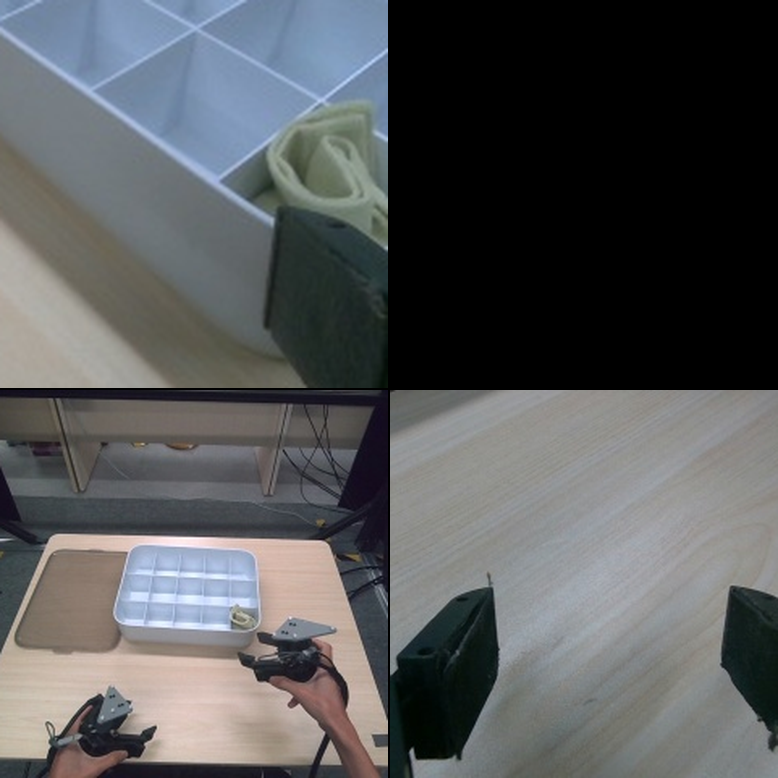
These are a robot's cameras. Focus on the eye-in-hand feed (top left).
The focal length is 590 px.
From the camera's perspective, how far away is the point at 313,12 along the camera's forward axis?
1.014 ft

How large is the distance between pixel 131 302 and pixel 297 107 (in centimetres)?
9.9

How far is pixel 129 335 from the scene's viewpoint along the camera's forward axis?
0.730 feet

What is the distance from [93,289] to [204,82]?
0.103m

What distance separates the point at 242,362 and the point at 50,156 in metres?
0.109

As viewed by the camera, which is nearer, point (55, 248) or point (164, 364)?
point (164, 364)

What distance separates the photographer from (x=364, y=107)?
220mm

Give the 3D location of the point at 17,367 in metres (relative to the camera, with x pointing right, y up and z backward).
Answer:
(-0.064, -0.064, -0.206)

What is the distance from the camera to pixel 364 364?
8.2 centimetres

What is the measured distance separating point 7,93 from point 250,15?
0.401 ft

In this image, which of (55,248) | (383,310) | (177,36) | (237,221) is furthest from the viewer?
(177,36)

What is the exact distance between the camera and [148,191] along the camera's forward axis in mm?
197

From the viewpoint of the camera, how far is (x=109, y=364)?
0.213 metres

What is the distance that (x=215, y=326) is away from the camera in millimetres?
230

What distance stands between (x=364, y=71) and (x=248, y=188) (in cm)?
7.4

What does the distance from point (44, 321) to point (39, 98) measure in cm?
8.5

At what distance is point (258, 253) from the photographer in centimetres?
17.6

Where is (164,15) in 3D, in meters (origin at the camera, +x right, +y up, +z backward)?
(-0.014, 0.078, -0.263)

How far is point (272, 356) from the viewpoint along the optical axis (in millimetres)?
228

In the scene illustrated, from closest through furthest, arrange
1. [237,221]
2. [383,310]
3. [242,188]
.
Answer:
1. [383,310]
2. [237,221]
3. [242,188]

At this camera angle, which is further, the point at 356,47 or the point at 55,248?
the point at 356,47

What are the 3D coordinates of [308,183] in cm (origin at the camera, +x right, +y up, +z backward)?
(3.8, 0.4, -22.0)

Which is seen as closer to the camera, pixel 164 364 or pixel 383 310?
pixel 383 310
